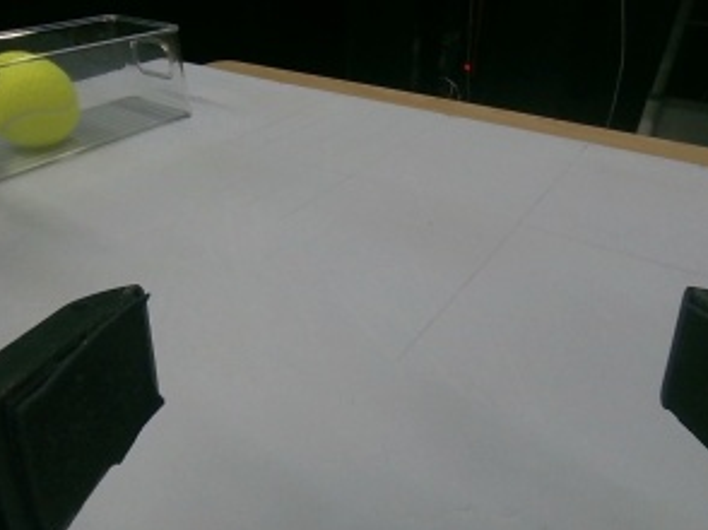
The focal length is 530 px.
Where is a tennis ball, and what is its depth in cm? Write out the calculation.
Pixel: (22, 90)
Edges: (26, 51), (26, 145)
Size in the image = 145 − 51 = 94 px
True size ≈ 6.1 cm
Depth = focal length × true size / size in the image = 530 × 6.1 / 94 = 34.4 cm
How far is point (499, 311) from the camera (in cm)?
23.9
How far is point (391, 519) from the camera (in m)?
0.159
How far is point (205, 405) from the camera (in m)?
0.196
